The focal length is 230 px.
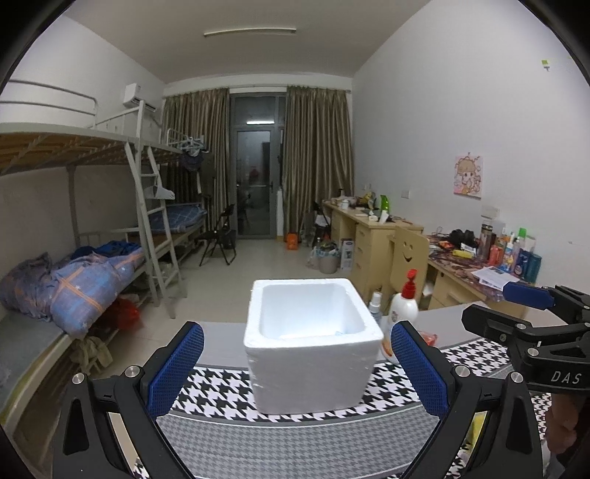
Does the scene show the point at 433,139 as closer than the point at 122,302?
No

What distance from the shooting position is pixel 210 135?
3.176 metres

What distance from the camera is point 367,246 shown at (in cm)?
192.5

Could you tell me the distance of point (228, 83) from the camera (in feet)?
9.575

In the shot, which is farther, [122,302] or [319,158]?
[319,158]

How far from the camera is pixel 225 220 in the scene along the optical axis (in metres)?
3.280

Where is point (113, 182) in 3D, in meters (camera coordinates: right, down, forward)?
(-2.324, -0.941, 2.064)

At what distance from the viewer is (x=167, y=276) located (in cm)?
179.4

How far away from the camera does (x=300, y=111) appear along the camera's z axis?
10.588 ft

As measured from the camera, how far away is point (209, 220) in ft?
11.796

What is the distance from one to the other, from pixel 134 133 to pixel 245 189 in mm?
2141

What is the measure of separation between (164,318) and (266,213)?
266.3 centimetres

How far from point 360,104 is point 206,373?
3.911 meters

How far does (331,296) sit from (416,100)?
232.5 centimetres

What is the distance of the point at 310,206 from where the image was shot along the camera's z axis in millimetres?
3578

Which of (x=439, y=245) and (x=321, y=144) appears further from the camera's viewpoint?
(x=321, y=144)

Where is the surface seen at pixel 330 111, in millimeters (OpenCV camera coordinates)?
(576, -2484, 3284)

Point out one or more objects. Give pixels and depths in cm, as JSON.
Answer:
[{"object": "white foam box", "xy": [311, 339], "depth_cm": 25.8}, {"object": "houndstooth cloth", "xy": [221, 383], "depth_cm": 35.2}]
